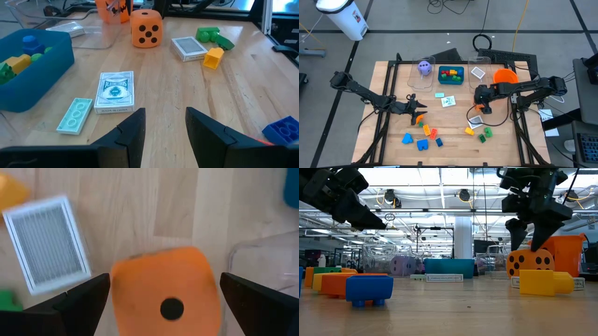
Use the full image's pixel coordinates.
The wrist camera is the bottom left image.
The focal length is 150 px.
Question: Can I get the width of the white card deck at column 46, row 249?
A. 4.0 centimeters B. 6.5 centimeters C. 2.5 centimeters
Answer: B.

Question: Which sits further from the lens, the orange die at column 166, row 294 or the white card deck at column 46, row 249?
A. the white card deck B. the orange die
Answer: A.

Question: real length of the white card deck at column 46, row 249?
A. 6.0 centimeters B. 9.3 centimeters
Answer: B.

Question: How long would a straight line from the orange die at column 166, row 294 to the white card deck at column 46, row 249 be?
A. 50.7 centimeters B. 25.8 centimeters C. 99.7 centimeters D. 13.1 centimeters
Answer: D.

